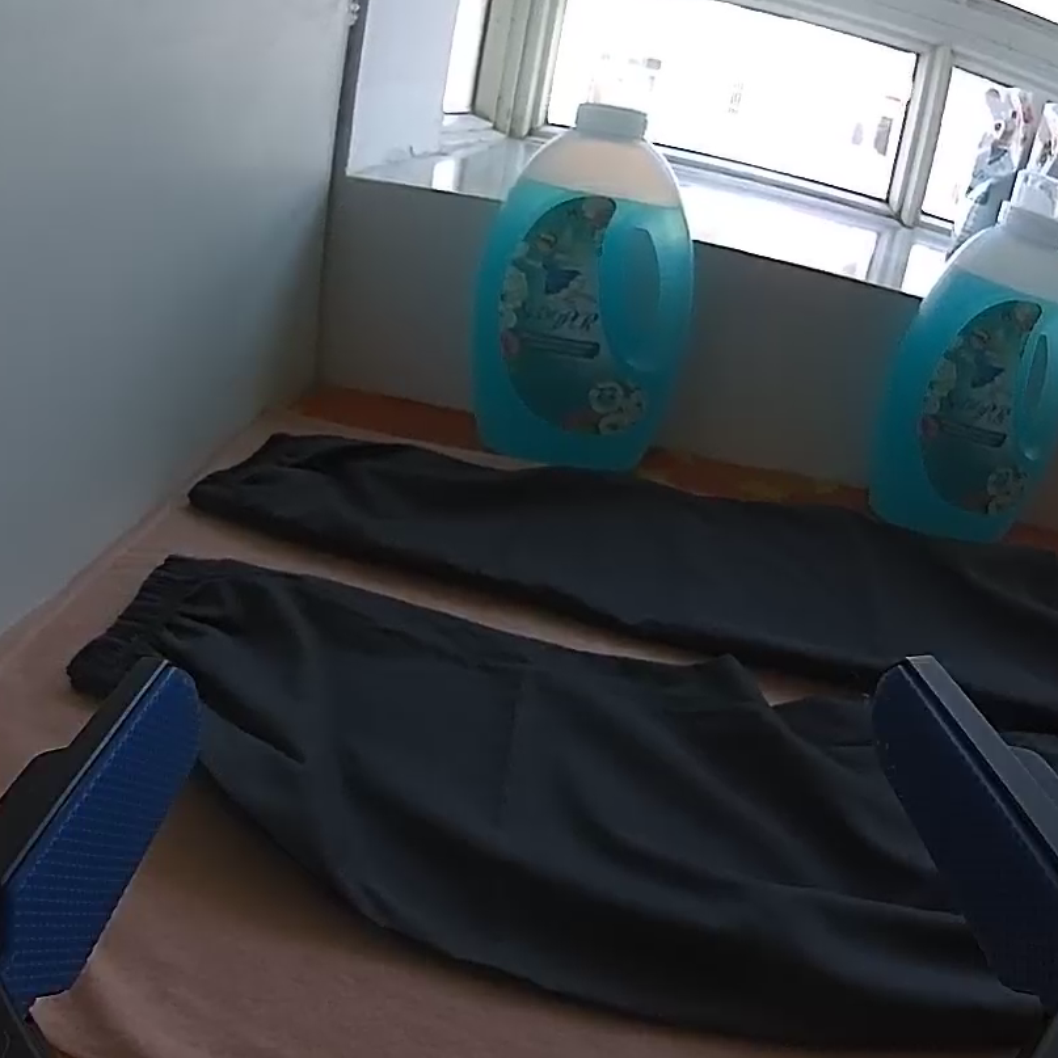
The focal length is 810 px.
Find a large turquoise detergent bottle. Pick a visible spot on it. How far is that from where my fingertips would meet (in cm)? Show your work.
Where the fingertips would meet: pixel (539, 636), depth ~ 13.1 cm
Large turquoise detergent bottle: pixel (585, 270), depth ~ 56.1 cm
Forward = object depth - fingertip depth = 56.1 - 13.1 = 43.0 cm
Right of the fingertips ~ 3.1 cm
Down from the fingertips ~ -14.3 cm
Distance = sqrt(forward**2 + right**2 + down**2) = sqrt(43.0**2 + 3.1**2 + (-14.3)**2) = 45.4 cm
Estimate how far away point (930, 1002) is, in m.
0.207
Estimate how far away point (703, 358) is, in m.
0.644
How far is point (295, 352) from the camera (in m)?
0.642
